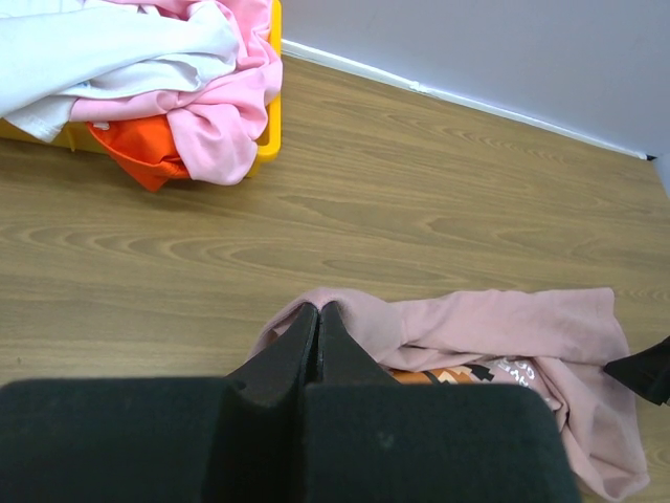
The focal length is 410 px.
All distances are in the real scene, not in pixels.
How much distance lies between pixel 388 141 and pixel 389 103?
76 millimetres

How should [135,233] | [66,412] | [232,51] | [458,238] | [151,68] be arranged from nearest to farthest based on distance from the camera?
[66,412]
[151,68]
[135,233]
[232,51]
[458,238]

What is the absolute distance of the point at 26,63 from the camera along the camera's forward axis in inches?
11.95

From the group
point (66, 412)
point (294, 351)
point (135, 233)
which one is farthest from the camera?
point (135, 233)

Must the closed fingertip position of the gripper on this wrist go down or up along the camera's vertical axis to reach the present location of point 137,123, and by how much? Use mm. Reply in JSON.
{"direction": "up", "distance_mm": 130}

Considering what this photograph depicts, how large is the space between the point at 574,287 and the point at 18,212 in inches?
25.39

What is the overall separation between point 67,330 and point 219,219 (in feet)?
0.539

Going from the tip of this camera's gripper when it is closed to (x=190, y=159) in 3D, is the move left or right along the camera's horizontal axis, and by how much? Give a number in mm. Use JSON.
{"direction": "left", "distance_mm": 119}

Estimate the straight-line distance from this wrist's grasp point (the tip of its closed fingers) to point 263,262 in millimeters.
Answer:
274

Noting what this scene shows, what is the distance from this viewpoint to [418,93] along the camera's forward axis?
624 mm

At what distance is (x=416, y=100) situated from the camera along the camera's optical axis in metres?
0.615

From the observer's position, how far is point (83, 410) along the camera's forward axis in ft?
0.104

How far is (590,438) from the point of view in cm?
42.7

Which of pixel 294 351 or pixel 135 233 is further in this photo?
pixel 135 233

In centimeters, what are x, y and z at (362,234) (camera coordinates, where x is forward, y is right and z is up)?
(47.3, 2.9, 2.6)

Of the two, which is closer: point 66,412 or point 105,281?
point 66,412

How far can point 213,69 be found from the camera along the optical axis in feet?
1.214

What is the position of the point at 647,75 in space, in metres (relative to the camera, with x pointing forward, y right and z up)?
(0.648, 0.495, 0.288)

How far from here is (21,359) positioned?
1.012 ft

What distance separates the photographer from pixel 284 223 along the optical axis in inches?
17.39

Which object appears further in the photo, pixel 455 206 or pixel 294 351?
pixel 455 206

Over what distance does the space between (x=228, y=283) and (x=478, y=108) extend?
509 mm

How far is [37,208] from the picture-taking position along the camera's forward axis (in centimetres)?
35.9

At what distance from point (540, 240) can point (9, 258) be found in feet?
2.004

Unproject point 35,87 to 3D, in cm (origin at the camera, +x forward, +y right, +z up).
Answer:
(30.1, -22.5, 12.5)

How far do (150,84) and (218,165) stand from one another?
83mm

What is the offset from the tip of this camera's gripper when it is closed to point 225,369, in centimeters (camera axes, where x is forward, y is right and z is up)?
(20.8, -9.2, -8.0)
